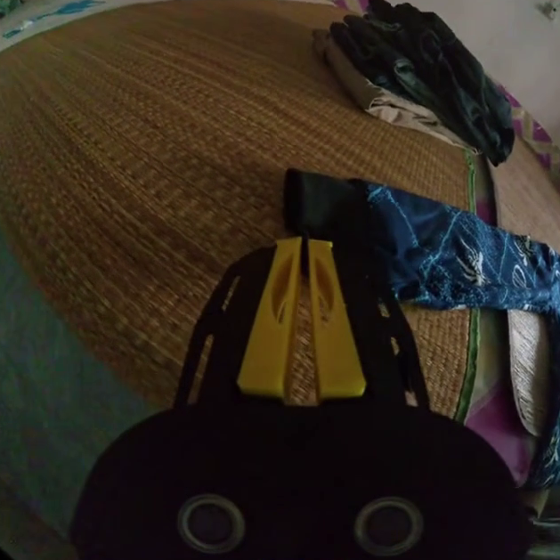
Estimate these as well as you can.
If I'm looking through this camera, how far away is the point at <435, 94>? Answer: 0.428 m.
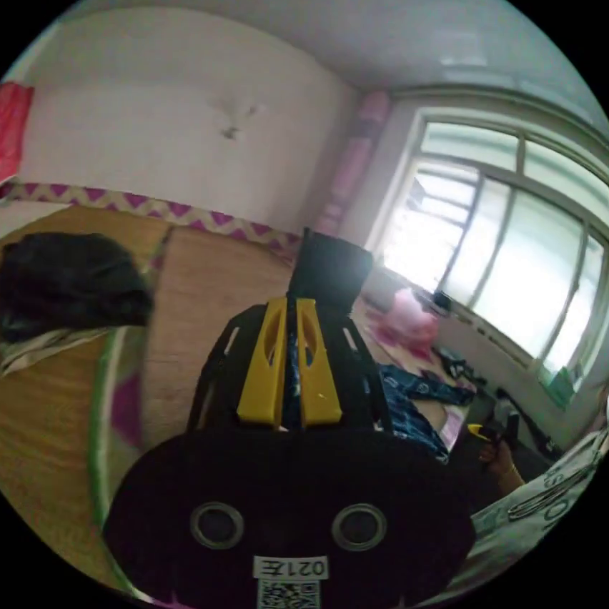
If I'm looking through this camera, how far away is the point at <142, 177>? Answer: 1.364 m.
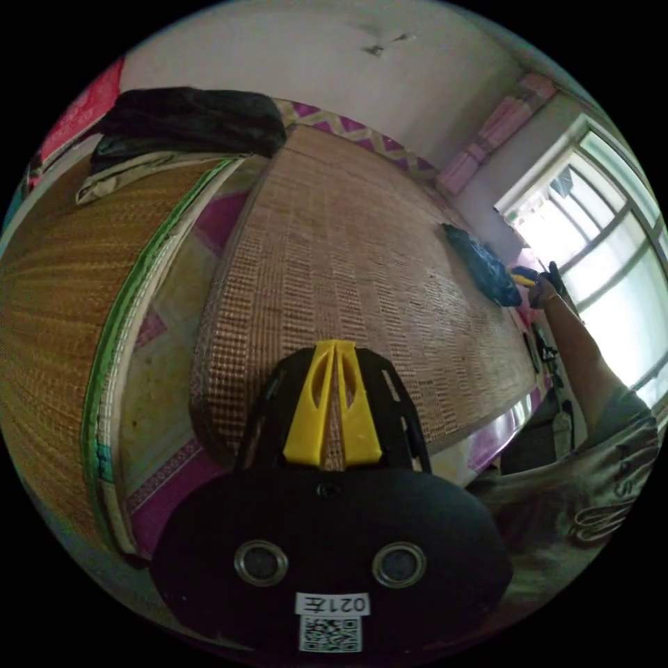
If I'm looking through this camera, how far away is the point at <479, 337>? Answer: 0.470 m.
